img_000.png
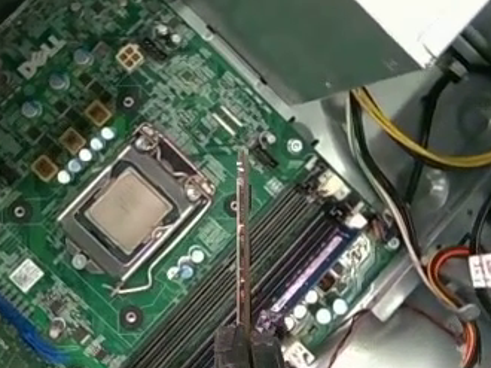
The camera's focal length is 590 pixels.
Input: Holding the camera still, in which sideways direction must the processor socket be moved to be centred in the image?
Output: Right
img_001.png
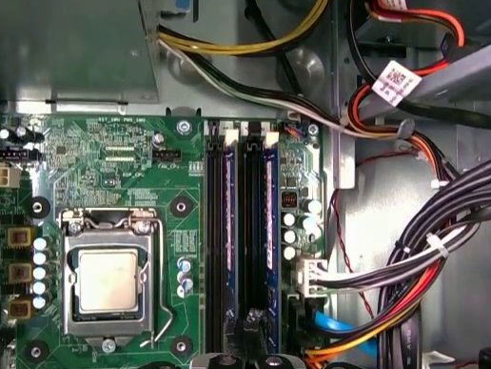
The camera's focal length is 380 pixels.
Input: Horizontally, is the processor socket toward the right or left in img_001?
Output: Left
